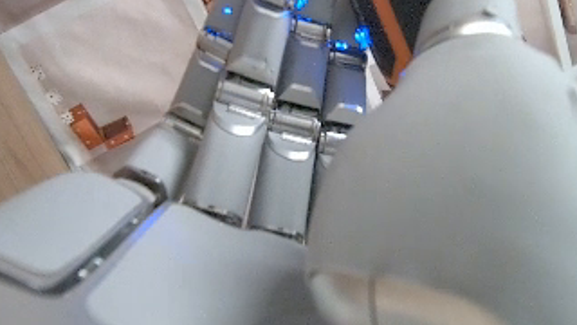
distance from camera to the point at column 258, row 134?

Around 0.114 metres

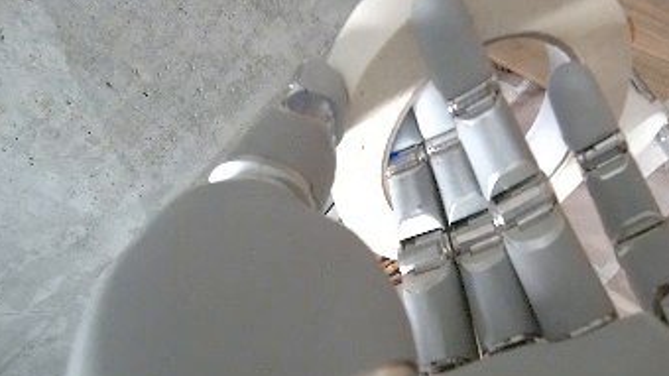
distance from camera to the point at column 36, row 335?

Around 1.058 metres

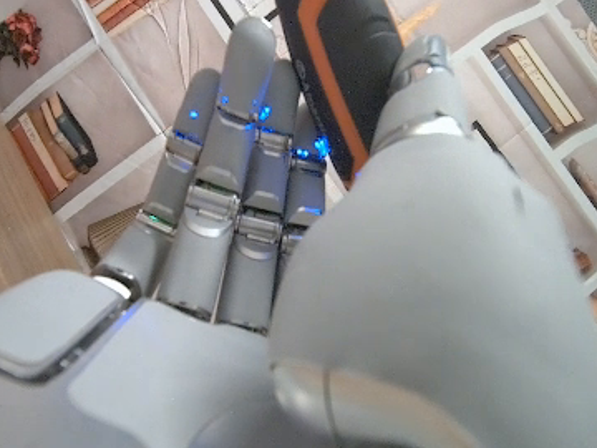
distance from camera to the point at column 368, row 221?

Around 0.064 metres

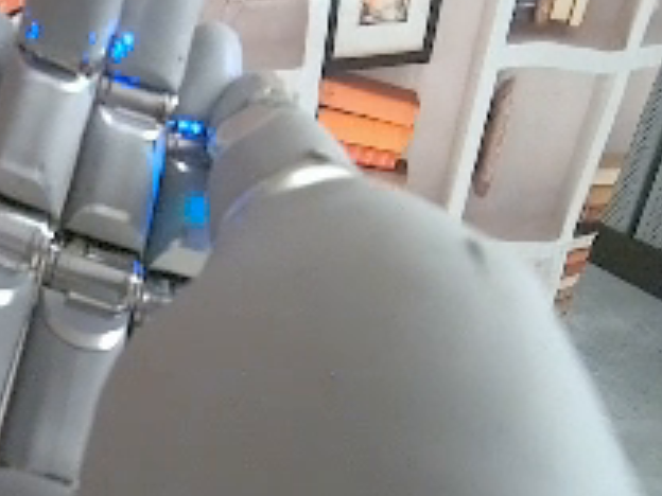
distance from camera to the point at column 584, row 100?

Around 0.754 metres

